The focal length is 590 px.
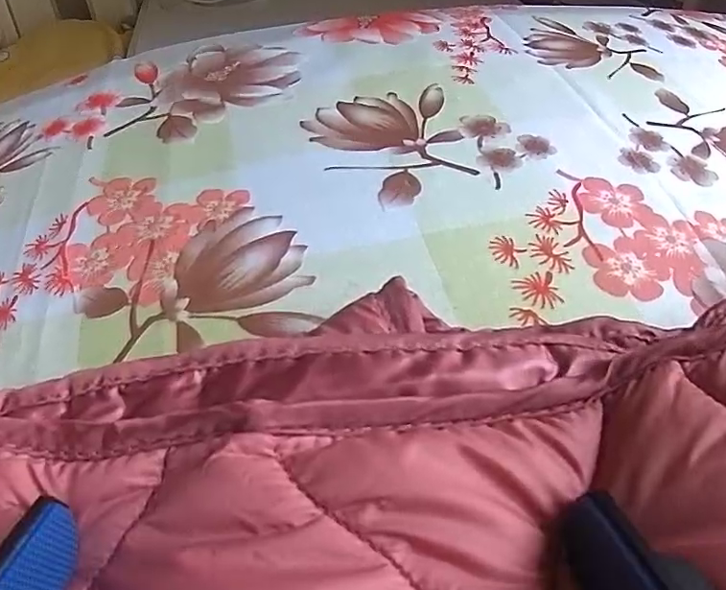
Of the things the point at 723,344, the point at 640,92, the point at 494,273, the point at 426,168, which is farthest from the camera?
the point at 640,92

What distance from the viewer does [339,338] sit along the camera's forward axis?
134 mm

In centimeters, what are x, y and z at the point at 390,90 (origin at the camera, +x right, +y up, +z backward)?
(1.4, 9.5, -26.5)

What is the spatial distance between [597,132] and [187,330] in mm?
187

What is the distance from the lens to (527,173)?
220mm

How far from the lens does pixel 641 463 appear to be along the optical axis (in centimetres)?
11.0

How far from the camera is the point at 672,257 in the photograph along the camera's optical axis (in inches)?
7.39

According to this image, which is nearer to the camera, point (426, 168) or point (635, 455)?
point (635, 455)

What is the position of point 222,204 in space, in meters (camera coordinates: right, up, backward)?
(-0.053, 0.034, -0.217)

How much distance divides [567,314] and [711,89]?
0.654 feet

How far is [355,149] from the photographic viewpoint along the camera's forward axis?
0.235 meters

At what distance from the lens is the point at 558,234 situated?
0.197 metres

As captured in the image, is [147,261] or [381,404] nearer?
[381,404]

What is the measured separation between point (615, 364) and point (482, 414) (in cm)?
3.6

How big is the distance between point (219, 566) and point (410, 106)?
0.701 ft

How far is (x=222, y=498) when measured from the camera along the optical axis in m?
0.104

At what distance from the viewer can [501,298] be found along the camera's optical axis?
0.179 metres

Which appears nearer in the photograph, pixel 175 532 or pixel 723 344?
pixel 175 532

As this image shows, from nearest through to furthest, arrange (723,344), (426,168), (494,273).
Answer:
(723,344) → (494,273) → (426,168)

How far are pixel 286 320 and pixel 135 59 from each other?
230 mm

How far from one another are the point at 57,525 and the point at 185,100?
0.752ft

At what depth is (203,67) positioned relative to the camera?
297mm

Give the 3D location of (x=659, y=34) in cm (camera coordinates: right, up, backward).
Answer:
(18.8, 16.6, -31.4)
